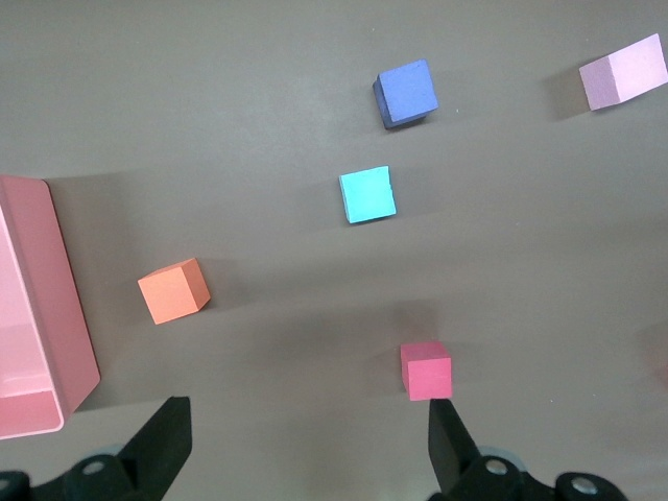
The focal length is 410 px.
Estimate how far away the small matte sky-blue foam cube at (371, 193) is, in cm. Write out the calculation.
Actual size ≈ 6.1 cm
Edges: (343, 199), (391, 190)
Size in pixels = sqrt((391 - 343)^2 + (199 - 190)^2) = 49 px
Distance = focal length * actual size / size in pixels = 410 * 6.1 / 49 = 51.0 cm
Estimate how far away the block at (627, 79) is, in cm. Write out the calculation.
Actual size ≈ 5.8 cm
Edges: (615, 52), (635, 96)
Size in pixels = sqrt((635 - 615)^2 + (96 - 52)^2) = 48 px
Distance = focal length * actual size / size in pixels = 410 * 5.8 / 48 = 49.5 cm
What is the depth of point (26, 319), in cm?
57.7
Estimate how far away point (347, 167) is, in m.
0.553
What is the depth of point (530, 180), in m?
0.560
